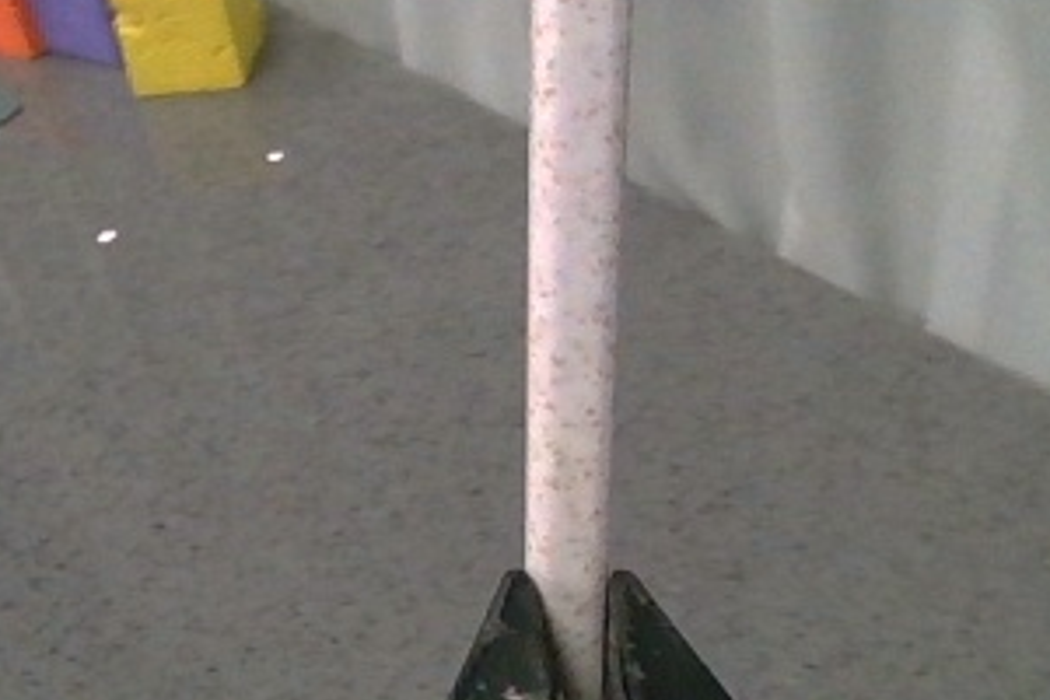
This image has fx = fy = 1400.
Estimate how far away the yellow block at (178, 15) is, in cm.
73.8
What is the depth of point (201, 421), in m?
0.518
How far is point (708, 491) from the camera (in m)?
0.450
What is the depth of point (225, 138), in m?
0.698
